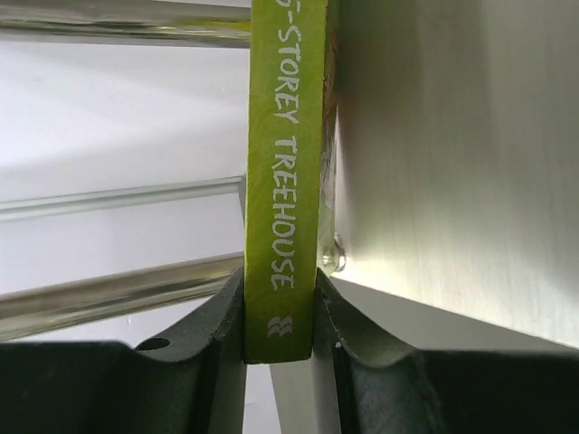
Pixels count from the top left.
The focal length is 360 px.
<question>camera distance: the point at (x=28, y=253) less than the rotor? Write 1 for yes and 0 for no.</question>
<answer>No rotor in view</answer>
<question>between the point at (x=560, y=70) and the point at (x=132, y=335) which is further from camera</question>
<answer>The point at (x=132, y=335)</answer>
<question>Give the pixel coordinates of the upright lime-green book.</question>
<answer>(x=282, y=163)</answer>
